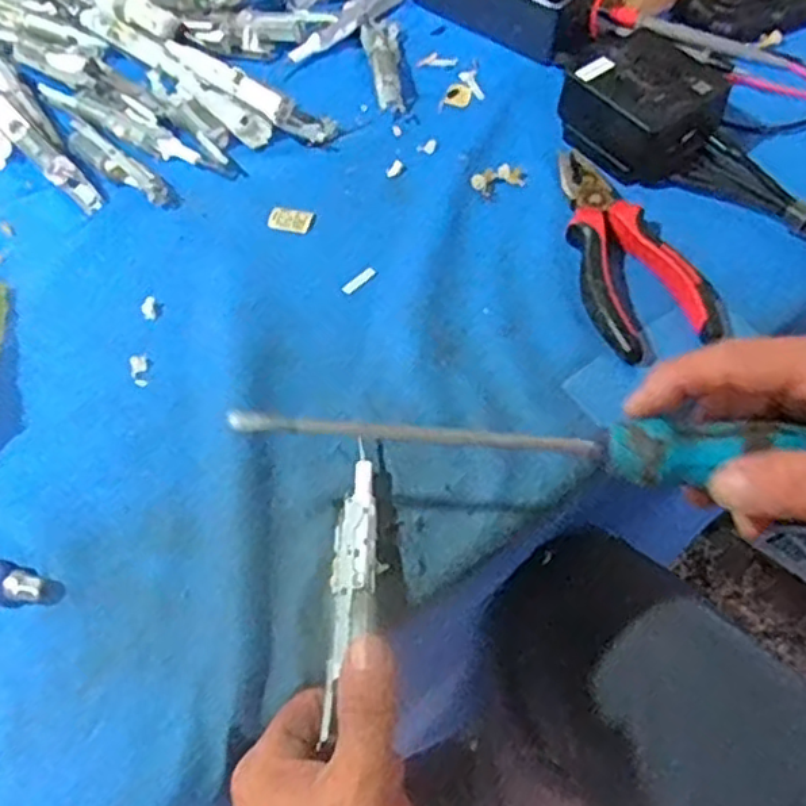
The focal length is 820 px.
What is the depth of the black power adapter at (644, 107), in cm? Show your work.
Edge pixels: (579, 57), (701, 148)
Real span across the view ~ 9.7 cm
Span in the image = sqrt((701 - 579)**2 + (148 - 57)**2) = 152 px
Depth = focal length * real span / span in the image = 820 * 9.7 / 152 = 52.3 cm
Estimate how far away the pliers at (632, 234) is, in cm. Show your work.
Edge pixels: (559, 154), (723, 339)
Real span across the view ~ 14.6 cm
Span in the image = sqrt((723 - 559)**2 + (339 - 154)**2) = 247 px
Depth = focal length * real span / span in the image = 820 * 14.6 / 247 = 48.5 cm
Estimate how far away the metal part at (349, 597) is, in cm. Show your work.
Edge pixels: (361, 438), (329, 750)
Real span across the view ~ 14.1 cm
Span in the image = sqrt((361 - 329)**2 + (750 - 438)**2) = 314 px
Depth = focal length * real span / span in the image = 820 * 14.1 / 314 = 36.8 cm
